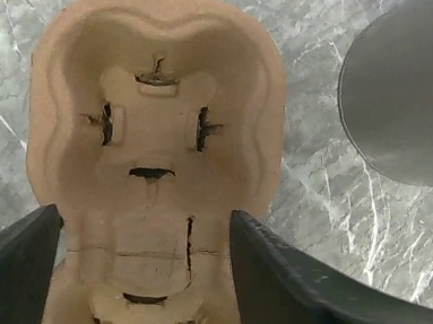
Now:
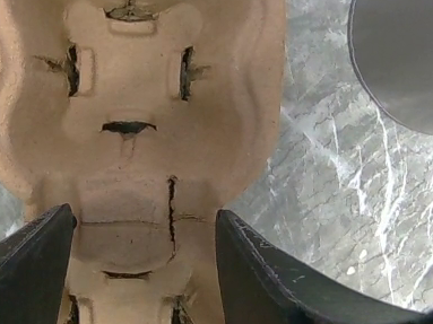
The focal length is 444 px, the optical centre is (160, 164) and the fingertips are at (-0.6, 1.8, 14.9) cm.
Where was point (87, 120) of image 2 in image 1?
[117, 165]
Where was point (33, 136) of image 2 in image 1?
[75, 178]
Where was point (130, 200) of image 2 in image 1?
[156, 234]
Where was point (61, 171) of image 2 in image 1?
[98, 208]
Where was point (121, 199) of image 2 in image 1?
[148, 233]
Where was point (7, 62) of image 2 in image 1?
[60, 119]
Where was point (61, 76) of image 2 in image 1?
[98, 129]
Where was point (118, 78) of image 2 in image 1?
[144, 131]
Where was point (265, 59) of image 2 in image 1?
[268, 121]
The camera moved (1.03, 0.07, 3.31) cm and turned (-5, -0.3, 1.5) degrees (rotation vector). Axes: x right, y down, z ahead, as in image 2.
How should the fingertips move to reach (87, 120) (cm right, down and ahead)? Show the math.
Match in image 1: (117, 165)
Lens distortion: small
Without the rotation = (117, 165) rotated by (5, 0.3, -1.5) degrees = (119, 127)
Shift in x = 119 - 87 = 32 px
Pixels from centre = 119 - 160 = -41 px
Depth = (focal length * move right - pixels from centre * move ahead) / shift = (444 * 1.03 - (-41) * 3.31) / 32 = (457.32 - (-135.71)) / 32 = 593.03 / 32 = 18.5 cm
Right of the camera = (x - centre x) * depth / focal length = (87 - 160) * 18.5 / 444 = -3.0 cm
Down from the camera = (y - centre y) * depth / focal length = (120 - 164) * 18.5 / 444 = -1.8 cm
From the fingertips = (right, down, depth) - fingertips = (-3.0, -1.8, 18.5) - (-0.6, 1.8, 14.9) = (-2.4, -3.6, 3.6) cm
Between the fingers? no
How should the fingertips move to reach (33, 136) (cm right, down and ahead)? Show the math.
Match in image 1: (75, 178)
Lens distortion: small
Without the rotation = (75, 178) rotated by (5, 0.3, -1.5) degrees = (77, 141)
Shift in x = 77 - 33 = 44 px
Pixels from centre = 77 - 160 = -83 px
Depth = (focal length * move right - pixels from centre * move ahead) / shift = (444 * 1.03 - (-83) * 3.31) / 44 = (457.32 - (-274.73)) / 44 = 732.05 / 44 = 16.6 cm
Right of the camera = (x - centre x) * depth / focal length = (33 - 160) * 16.6 / 444 = -4.7 cm
Down from the camera = (y - centre y) * depth / focal length = (136 - 164) * 16.6 / 444 = -1.0 cm
From the fingertips = (right, down, depth) - fingertips = (-4.7, -1.0, 16.6) - (-0.6, 1.8, 14.9) = (-4.1, -2.8, 1.7) cm
Between the fingers? no
